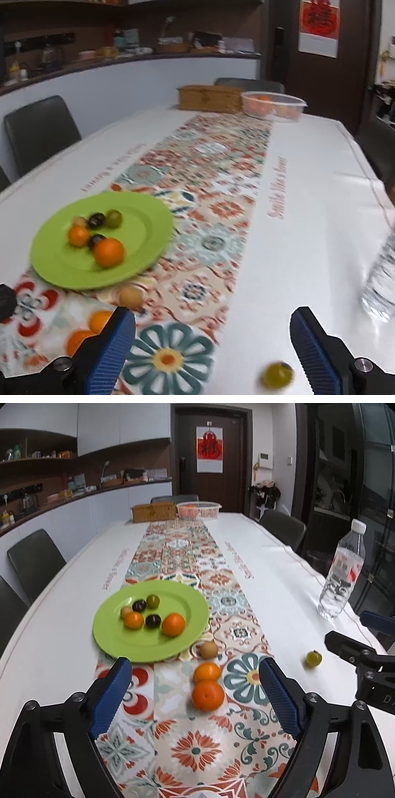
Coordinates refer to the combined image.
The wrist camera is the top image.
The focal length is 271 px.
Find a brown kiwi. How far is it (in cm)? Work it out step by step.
Location: (130, 297)
Edges: (118, 293), (144, 301)
Span in the image = √((144 − 118)² + (301 − 293)²) = 27 px
Actual span ≈ 2.9 cm
Depth = focal length × actual span / span in the image = 271 × 2.9 / 27 = 29.1 cm
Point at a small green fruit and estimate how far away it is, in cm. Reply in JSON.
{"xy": [278, 375], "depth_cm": 20.8}
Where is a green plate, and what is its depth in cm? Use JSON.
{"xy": [56, 268], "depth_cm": 31.3}
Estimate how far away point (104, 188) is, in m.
0.51
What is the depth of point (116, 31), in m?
1.79
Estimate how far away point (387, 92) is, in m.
1.49
